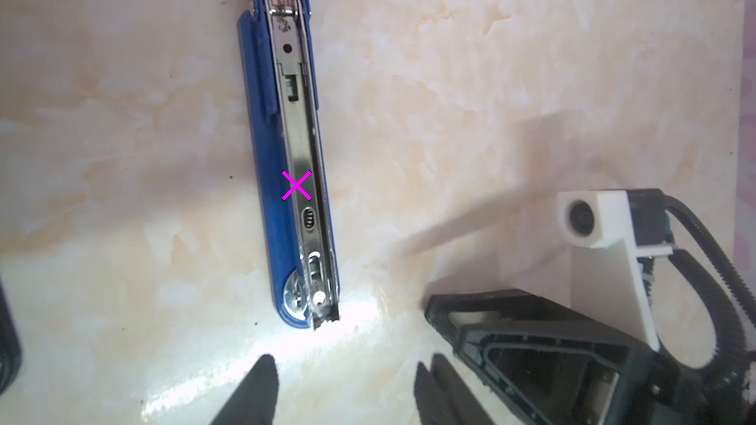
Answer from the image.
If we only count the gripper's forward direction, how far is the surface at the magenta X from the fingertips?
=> That'd be 2.7 in.
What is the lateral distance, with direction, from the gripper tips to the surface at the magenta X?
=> About 0.9 in left, I think.
